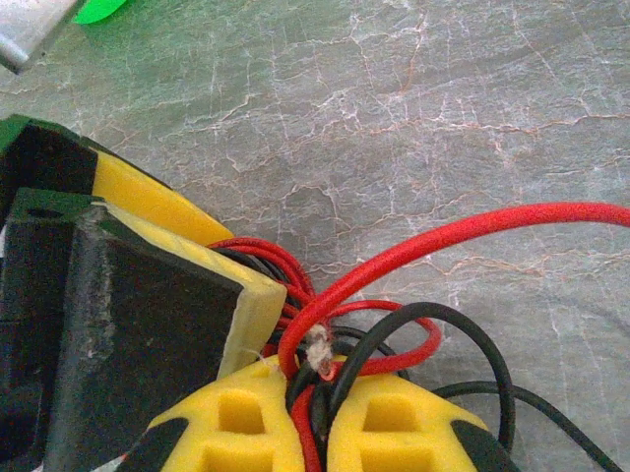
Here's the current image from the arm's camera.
In the real scene, the point at (216, 376) and the point at (22, 235) are separated by five centimetres, point to point.
In this photo, of the point at (317, 116) and the point at (22, 235), the one closer to the camera is the point at (22, 235).
Between the point at (385, 92) and the point at (465, 200), the one lying at greater depth is the point at (385, 92).
